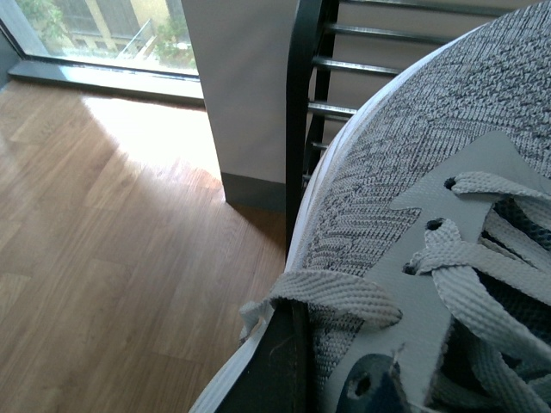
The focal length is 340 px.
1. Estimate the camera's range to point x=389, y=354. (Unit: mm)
66
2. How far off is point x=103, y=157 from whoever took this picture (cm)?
97.5
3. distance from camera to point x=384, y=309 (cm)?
6.8
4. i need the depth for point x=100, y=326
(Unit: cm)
70.1
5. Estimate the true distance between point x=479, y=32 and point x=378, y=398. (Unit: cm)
13.9
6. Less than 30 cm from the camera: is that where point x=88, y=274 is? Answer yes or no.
no
